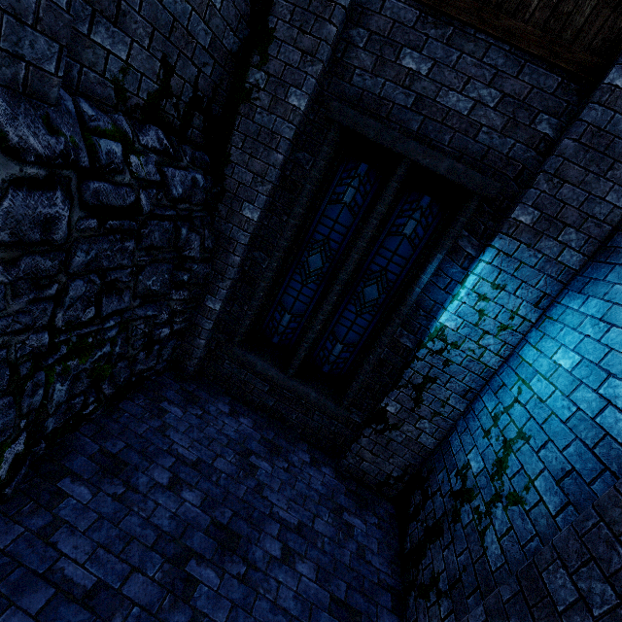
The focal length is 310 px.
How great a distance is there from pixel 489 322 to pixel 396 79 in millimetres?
3233

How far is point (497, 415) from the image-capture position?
379 centimetres

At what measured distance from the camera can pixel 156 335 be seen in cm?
440

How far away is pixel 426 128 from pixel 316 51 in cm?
160

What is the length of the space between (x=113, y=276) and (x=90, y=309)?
0.38m

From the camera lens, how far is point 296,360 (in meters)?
4.86

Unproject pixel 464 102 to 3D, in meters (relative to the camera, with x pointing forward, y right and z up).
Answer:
(3.72, 1.83, 2.49)

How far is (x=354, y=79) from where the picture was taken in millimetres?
3906

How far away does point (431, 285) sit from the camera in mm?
4285

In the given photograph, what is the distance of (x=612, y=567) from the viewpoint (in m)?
1.72

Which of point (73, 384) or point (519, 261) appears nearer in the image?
point (73, 384)

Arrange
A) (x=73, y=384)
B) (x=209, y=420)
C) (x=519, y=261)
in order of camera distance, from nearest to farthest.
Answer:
(x=73, y=384) → (x=519, y=261) → (x=209, y=420)

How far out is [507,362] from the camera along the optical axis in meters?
4.16

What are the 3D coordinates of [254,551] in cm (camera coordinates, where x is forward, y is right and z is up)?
(335, -61, -259)

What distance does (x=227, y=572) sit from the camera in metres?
3.07

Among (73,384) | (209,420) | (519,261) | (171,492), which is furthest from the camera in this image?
(209,420)

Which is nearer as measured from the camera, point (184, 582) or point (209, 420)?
point (184, 582)

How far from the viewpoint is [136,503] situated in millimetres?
3223

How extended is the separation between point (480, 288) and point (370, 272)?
60.0 inches

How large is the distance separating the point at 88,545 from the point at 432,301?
15.0 ft

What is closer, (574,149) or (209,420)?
(574,149)

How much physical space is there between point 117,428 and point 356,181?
15.0 feet

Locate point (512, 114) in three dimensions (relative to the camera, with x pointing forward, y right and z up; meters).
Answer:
(3.65, 2.36, 2.31)
